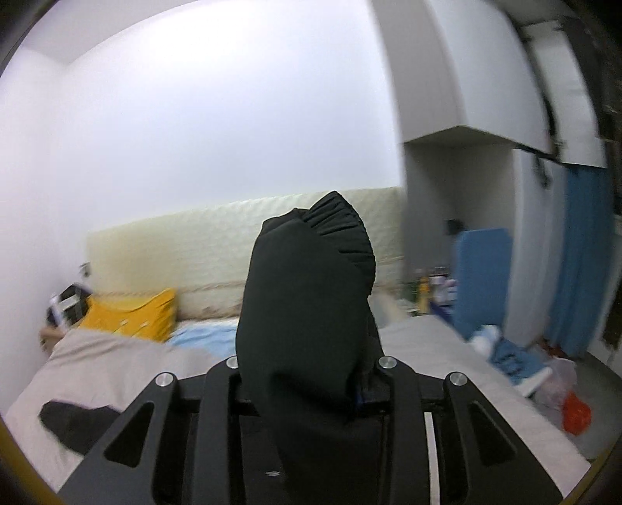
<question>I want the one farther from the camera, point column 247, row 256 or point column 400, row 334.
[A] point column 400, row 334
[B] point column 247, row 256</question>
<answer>[B] point column 247, row 256</answer>
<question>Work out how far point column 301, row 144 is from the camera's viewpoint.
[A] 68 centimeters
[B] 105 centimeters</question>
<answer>[B] 105 centimeters</answer>
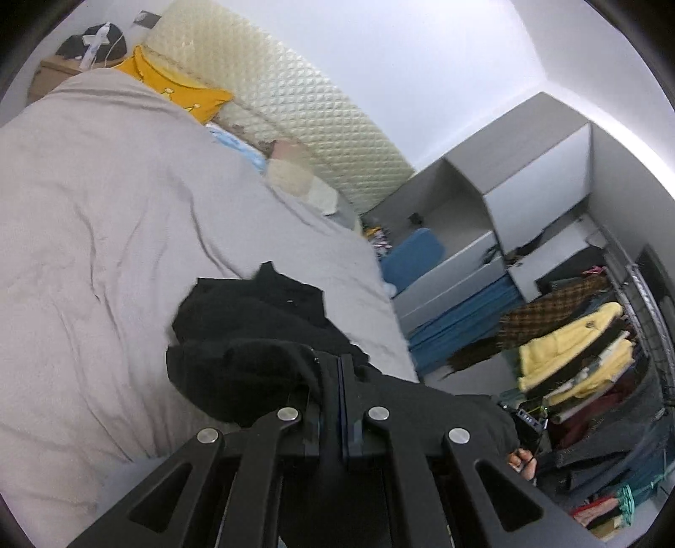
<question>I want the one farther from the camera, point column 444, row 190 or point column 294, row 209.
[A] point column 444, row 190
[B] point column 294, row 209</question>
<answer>[A] point column 444, row 190</answer>
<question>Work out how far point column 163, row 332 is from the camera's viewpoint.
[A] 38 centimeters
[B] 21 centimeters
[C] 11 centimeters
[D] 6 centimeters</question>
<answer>[A] 38 centimeters</answer>
